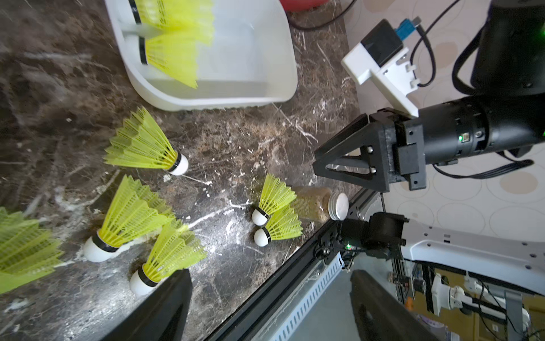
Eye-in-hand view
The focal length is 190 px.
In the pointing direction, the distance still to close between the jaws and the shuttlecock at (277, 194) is 8 inches.
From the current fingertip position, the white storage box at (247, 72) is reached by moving 2 inches to the left, 3 inches up and 12 inches forward.
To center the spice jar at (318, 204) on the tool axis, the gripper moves 3 inches to the right and 4 inches down.
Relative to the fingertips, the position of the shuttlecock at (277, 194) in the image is higher.
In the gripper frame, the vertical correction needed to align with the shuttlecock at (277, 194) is 3 inches down.
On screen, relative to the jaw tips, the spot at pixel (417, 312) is lower.
